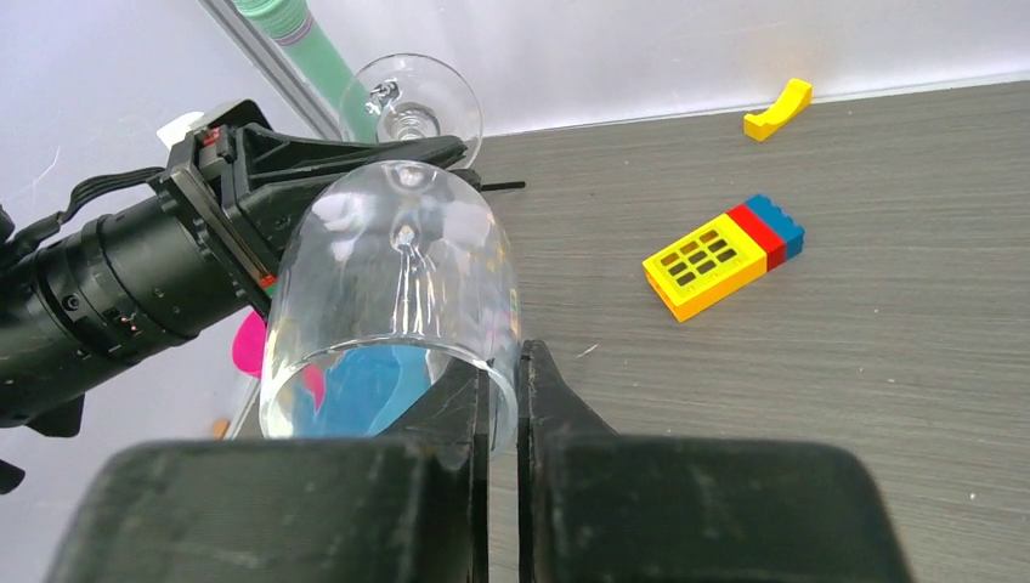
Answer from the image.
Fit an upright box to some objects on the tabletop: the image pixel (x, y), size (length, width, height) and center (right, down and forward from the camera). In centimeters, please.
- yellow curved toy block: [796, 96]; [8.1, 2.8, 2.4]; [29.7, -19.9, 58.3] cm

